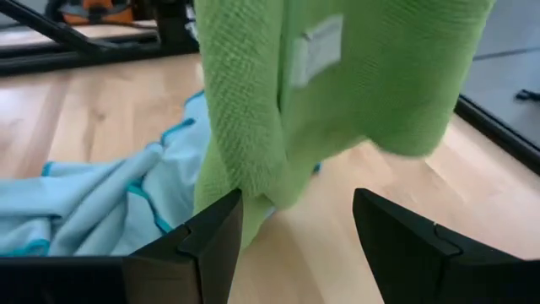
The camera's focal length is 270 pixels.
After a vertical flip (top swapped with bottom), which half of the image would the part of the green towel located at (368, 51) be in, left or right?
right
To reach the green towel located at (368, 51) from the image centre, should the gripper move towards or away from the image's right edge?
towards
